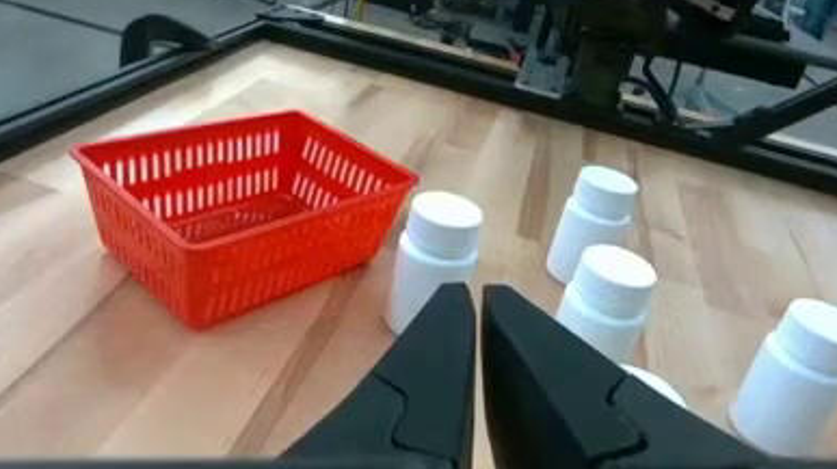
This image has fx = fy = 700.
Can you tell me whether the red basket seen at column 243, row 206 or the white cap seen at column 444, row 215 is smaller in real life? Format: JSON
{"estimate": "white cap"}
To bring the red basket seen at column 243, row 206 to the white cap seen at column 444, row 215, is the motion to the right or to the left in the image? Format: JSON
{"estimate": "right"}
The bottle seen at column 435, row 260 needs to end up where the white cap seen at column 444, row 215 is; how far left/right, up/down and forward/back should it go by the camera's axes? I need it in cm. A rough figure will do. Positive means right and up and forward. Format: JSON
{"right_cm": 0, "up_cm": 2, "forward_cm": 1}
